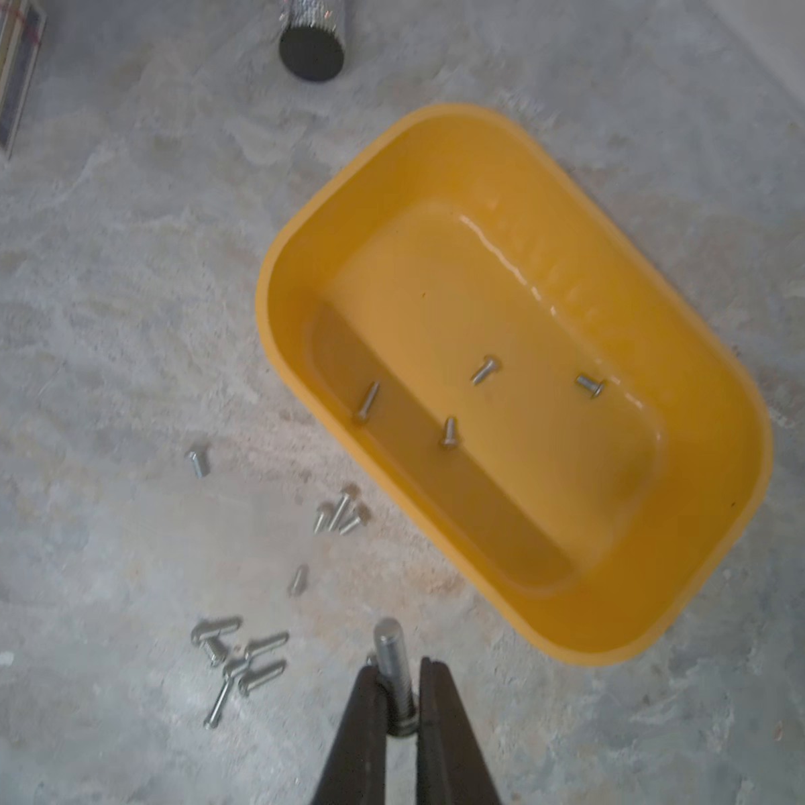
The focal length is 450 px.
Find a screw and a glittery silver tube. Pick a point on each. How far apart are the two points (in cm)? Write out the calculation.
Screw: pixel (256, 677), depth ≈ 24.5 cm
Glittery silver tube: pixel (314, 40), depth ≈ 26.0 cm
Gap in the image plane ≈ 33.5 cm
Depth gap = 26.0 - 24.5 = 1.5 cm
Distance = √(gap in the image plane² + depth gap²) = √(33.5² + 1.5²) = 33.5 cm
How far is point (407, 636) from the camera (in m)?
0.258
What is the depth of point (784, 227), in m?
0.307
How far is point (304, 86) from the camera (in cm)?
28.9
